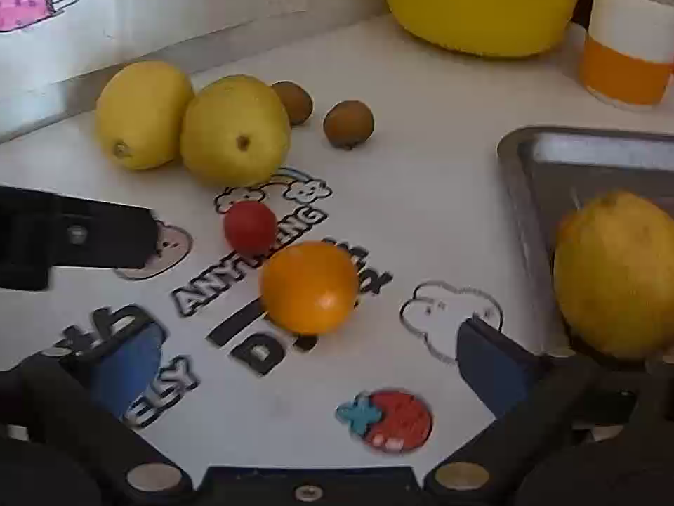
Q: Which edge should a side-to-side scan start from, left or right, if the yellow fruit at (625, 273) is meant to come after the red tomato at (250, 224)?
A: left
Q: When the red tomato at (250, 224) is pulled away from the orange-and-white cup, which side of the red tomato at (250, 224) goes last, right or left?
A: right
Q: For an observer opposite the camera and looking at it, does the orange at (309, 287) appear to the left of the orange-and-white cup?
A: no
